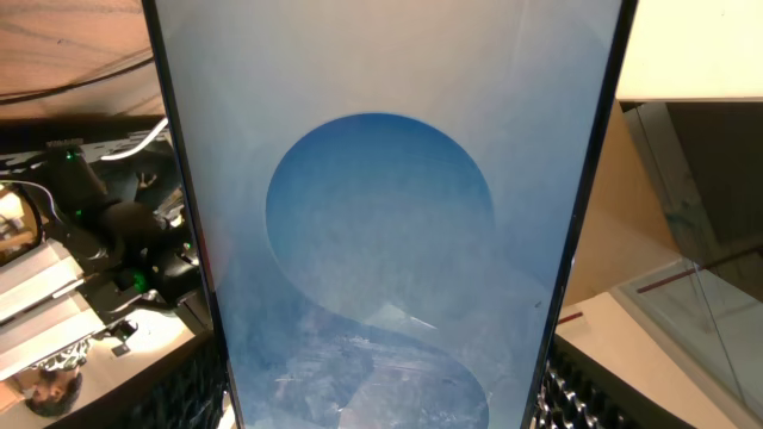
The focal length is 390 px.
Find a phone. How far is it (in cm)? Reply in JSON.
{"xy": [388, 123], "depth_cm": 6.8}
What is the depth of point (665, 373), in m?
2.535
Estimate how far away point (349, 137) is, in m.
0.070
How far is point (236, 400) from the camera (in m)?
0.097
